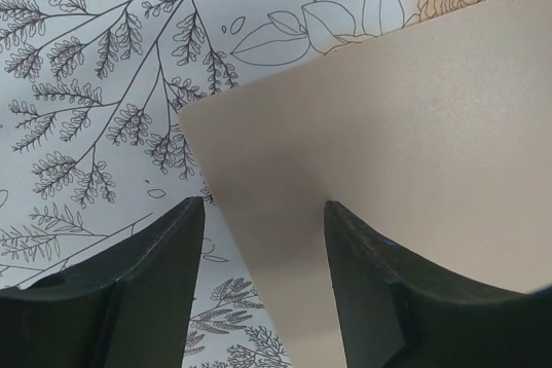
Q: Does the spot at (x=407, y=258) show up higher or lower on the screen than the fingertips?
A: Lower.
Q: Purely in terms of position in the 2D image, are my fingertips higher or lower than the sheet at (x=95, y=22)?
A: Lower.
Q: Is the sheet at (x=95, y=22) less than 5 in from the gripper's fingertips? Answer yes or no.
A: Yes.
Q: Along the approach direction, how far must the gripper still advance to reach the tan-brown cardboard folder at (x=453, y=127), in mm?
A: 13
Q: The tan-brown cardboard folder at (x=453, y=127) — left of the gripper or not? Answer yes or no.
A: No.
